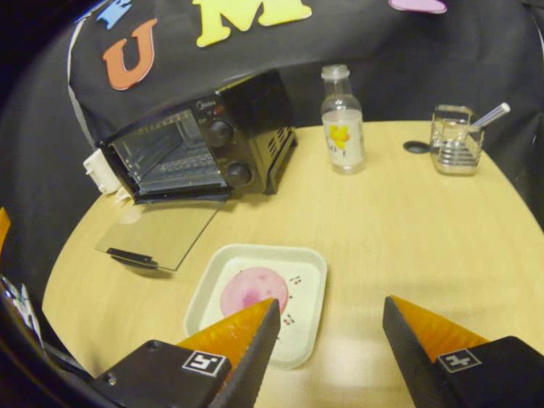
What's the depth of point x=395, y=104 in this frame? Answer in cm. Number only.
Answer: 52.6
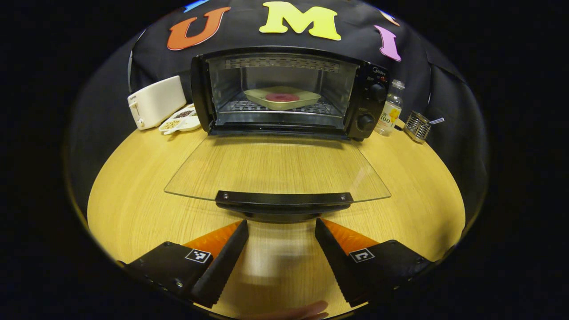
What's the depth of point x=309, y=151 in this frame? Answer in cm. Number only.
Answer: 24.8
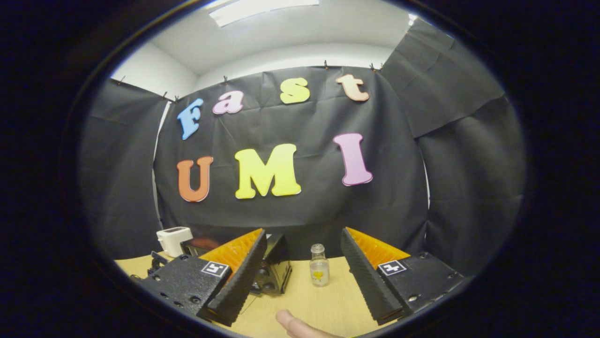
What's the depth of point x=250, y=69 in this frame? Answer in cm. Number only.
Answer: 105.9
